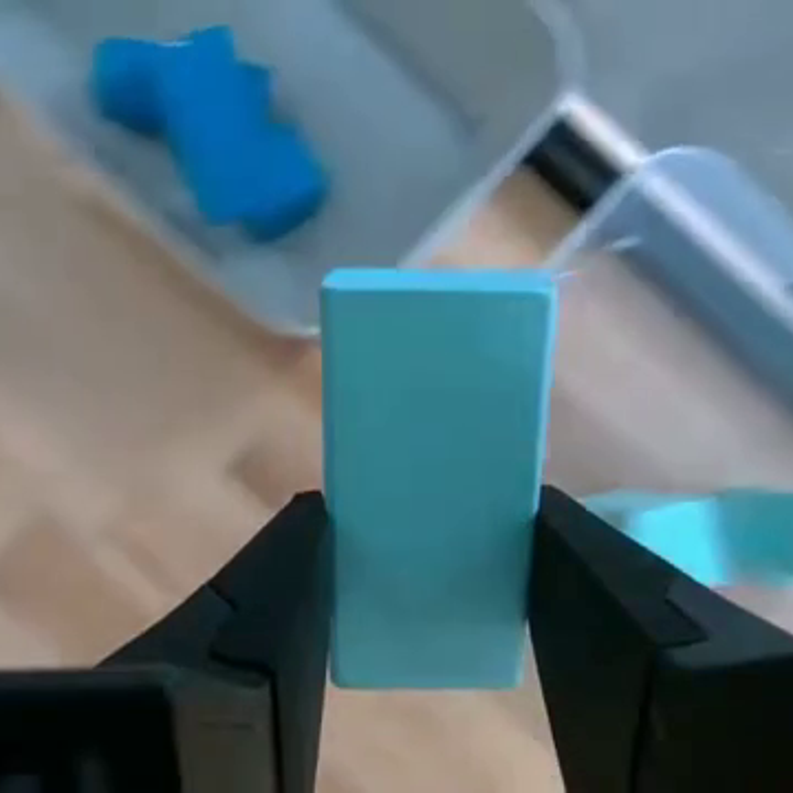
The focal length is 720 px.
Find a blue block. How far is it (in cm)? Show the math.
Pixel: (435, 338)
Opposite edges: (324, 478), (538, 478)
Size in the image = 538 − 324 = 214 px
Real size ≈ 2.8 cm
Depth = focal length × real size / size in the image = 720 × 2.8 / 214 = 9.4 cm
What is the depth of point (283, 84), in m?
0.301
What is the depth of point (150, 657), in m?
0.061
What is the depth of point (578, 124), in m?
0.311
